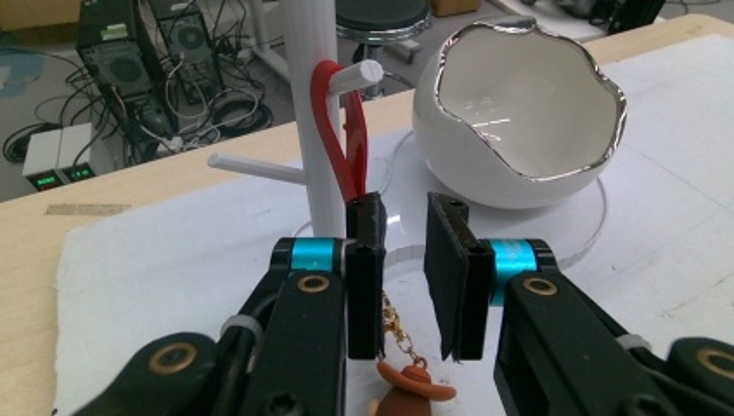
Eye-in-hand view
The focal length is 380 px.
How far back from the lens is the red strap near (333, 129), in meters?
0.152 meters
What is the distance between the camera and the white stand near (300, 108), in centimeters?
15.8 centimeters
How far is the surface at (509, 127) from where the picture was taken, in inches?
11.7 inches
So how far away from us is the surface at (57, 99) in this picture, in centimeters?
163.7 centimeters
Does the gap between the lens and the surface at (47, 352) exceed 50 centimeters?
no
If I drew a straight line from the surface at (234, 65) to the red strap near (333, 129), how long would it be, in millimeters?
1828 millimeters
